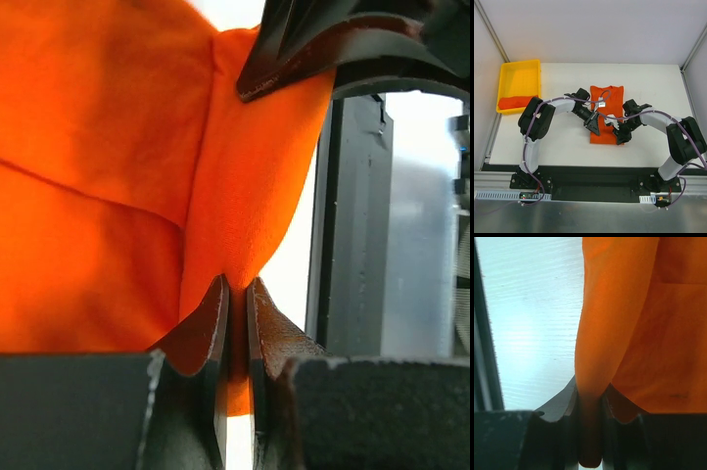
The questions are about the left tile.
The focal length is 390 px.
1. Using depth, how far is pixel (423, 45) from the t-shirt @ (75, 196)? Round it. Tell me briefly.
0.13m or so.
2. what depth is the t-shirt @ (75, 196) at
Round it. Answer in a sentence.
The depth is 0.16m.
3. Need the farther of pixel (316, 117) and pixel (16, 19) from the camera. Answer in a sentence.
My answer is pixel (316, 117).
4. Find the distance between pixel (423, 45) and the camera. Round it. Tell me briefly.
Roughly 0.11m.
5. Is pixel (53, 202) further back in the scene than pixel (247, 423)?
No.
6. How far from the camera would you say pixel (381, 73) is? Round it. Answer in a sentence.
The camera is 0.15m from pixel (381, 73).
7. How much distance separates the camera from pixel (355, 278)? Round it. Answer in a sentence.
The camera is 0.37m from pixel (355, 278).
